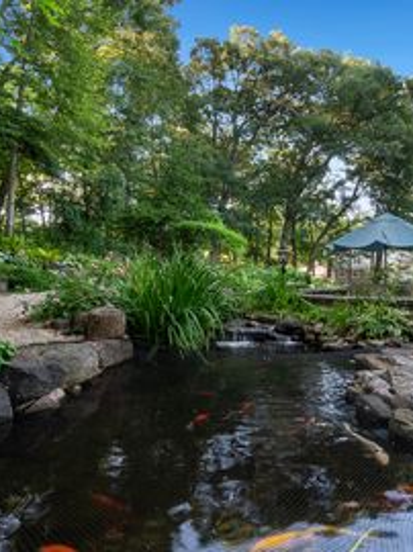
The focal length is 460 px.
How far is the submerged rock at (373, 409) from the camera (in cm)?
385.4
